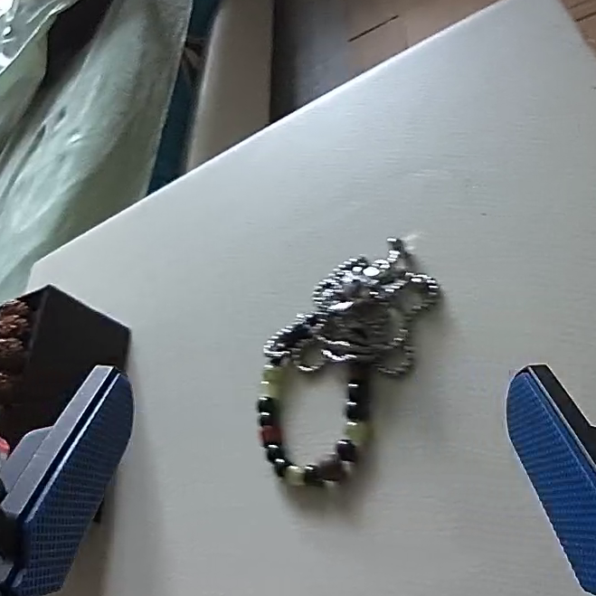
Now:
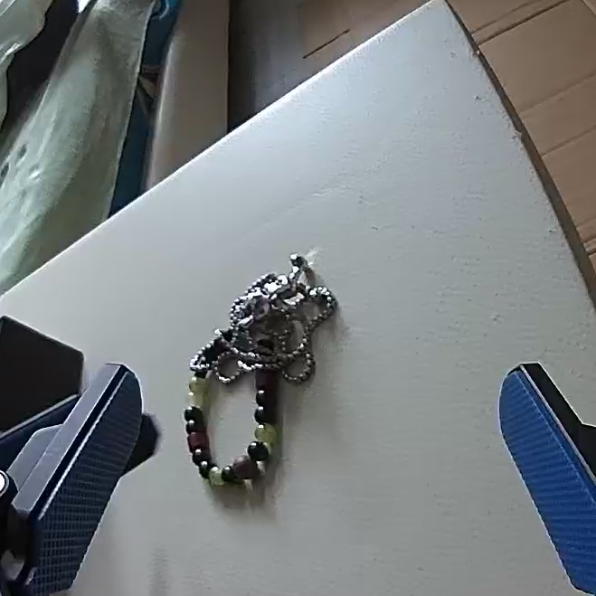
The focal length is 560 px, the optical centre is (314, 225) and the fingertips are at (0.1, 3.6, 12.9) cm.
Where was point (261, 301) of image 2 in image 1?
[359, 286]
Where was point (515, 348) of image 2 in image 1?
out of view
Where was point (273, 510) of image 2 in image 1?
[361, 515]
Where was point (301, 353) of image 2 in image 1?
[400, 345]
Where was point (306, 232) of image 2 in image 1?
[403, 215]
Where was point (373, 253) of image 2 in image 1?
[483, 242]
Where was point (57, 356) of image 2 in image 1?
[104, 331]
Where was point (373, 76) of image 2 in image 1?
[476, 57]
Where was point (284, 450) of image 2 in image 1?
[377, 451]
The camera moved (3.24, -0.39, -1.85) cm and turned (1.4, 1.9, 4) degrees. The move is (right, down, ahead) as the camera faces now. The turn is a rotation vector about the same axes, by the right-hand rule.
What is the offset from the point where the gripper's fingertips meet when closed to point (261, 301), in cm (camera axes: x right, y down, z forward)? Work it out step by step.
In image 1: (359, 286)
Lens distortion: small
Corrected for the turn = (359, 286) rotated by (-1.4, -1.9, -4) degrees = (345, 297)
Parallax in x = 345 - 261 = 84 px
Pixels from centre = 345 - 314 = 31 px
Depth = (focal length * move right - pixels from centre * move ahead) / parallax = (560 * 3.24 - 31 * (-1.85)) / 84 = (1814.4 - (-57.35)) / 84 = 1871.75 / 84 = 22.3 cm
Right of the camera = (x - centre x) * depth / focal length = (261 - 314) * 22.3 / 560 = -2.1 cm
Down from the camera = (y - centre y) * depth / focal length = (301 - 225) * 22.3 / 560 = 3.0 cm
Offset = (right, down, depth) - fingertips = (-2.1, 3.0, 22.3) - (0.1, 3.6, 12.9) = (-2.2, -0.6, 9.4) cm
Between the fingers? no
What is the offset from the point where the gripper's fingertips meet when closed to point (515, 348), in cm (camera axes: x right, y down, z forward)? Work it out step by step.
In image 1: out of view, so can't triangulate
Estimated depth: about 16.2 cm
Right of the camera: about 6.2 cm
Down from the camera: about 3.8 cm
Offset = (right, down, depth) - fingertips = (6.2, 3.8, 16.2) - (0.1, 3.6, 12.9) = (6.1, 0.2, 3.3) cm
Between the fingers? no
